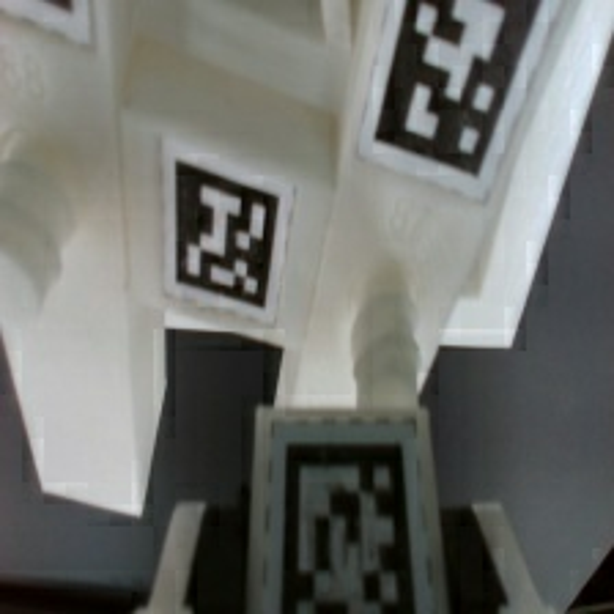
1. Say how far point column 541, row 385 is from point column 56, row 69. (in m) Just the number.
0.28
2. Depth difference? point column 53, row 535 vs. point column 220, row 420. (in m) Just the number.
0.09
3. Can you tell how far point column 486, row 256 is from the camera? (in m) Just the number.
0.19
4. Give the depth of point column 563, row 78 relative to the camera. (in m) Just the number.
0.15
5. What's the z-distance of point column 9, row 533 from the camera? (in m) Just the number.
0.40
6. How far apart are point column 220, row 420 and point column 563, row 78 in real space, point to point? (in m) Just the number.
0.24
